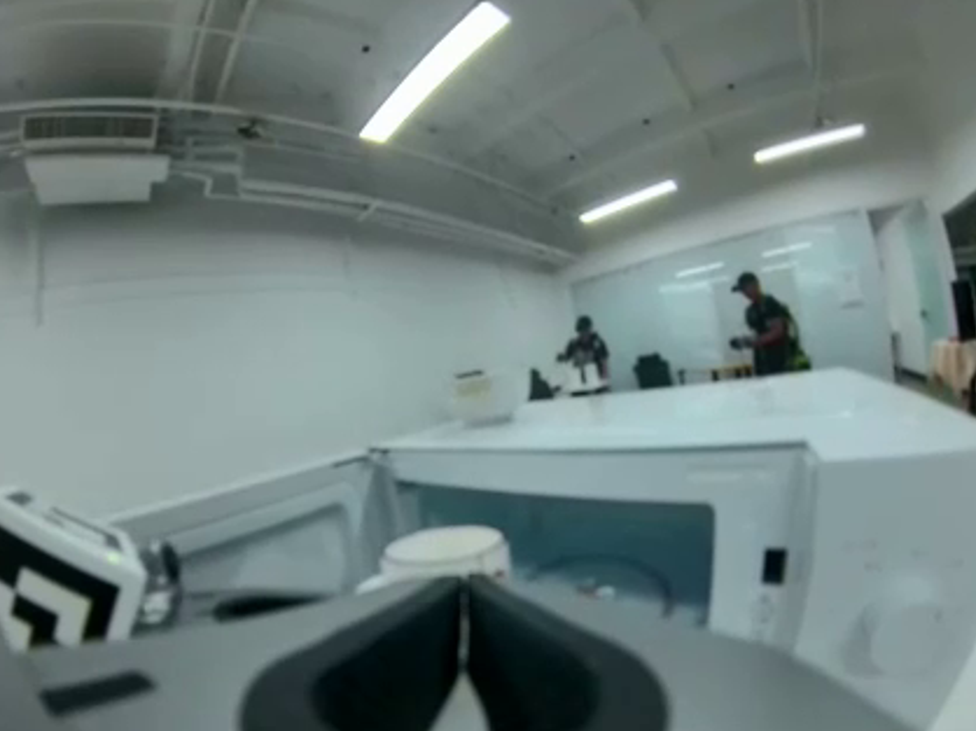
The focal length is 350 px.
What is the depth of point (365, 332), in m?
3.304
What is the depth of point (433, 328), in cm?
382.9
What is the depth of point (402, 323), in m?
3.584
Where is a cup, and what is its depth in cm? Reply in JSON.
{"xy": [447, 557], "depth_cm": 17.8}
